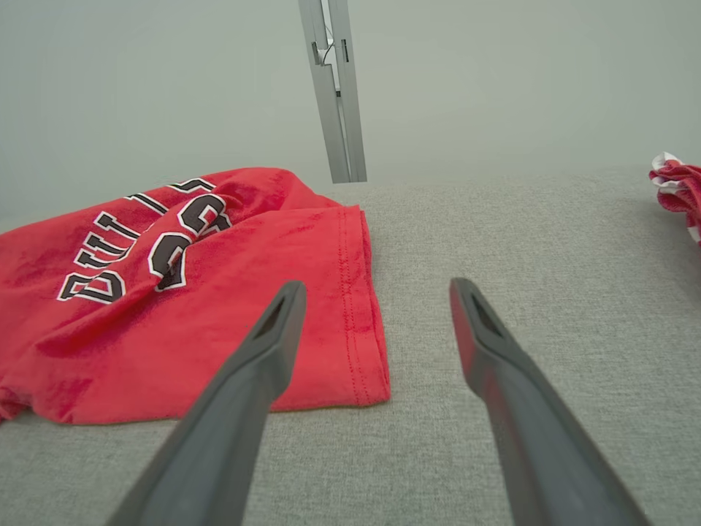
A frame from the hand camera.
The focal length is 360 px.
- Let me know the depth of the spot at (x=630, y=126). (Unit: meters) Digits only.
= 0.612
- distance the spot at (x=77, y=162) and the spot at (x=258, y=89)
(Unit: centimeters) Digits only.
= 49.2
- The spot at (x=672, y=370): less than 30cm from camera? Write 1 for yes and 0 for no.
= 1
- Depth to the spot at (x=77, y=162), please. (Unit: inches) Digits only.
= 32.7
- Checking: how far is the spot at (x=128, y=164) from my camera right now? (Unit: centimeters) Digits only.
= 81.5
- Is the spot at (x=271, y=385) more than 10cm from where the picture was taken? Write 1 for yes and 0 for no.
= 0
